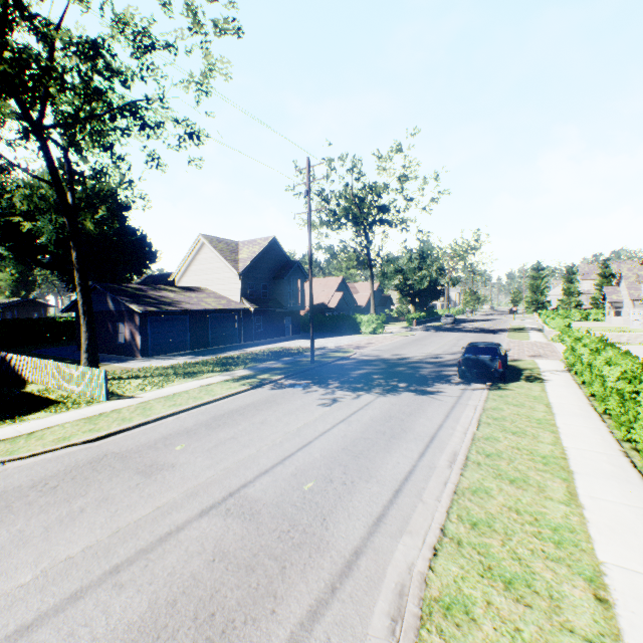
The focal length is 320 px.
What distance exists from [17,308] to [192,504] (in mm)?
102353

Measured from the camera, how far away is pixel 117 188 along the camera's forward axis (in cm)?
2167

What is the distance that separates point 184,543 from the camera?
16.2 feet

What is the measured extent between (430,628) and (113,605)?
3.74 metres

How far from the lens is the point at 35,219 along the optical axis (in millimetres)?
47406

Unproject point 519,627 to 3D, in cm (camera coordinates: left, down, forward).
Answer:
(-213, 329, 346)

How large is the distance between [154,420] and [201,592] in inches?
288

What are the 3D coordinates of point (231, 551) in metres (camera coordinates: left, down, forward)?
(1.33, 3.40, 4.76)

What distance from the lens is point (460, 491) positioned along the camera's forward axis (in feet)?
19.5

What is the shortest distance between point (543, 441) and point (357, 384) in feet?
24.9

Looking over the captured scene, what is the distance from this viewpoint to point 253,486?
6441mm

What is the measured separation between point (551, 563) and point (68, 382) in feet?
56.0

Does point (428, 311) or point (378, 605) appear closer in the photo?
point (378, 605)

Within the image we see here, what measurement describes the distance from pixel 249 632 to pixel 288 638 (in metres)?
0.45

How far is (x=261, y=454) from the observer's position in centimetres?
782

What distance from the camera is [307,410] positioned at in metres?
11.0

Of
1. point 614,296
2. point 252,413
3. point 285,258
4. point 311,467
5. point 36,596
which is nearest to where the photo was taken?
point 36,596

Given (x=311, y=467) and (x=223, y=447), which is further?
(x=223, y=447)

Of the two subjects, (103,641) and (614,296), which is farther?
(614,296)

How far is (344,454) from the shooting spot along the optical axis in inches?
305

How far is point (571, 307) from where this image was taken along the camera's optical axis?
220 feet

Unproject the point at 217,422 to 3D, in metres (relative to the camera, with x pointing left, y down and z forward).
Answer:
(3.26, 3.17, 10.09)

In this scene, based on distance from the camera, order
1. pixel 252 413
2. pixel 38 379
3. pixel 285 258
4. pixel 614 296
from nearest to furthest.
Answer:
pixel 252 413 → pixel 38 379 → pixel 285 258 → pixel 614 296
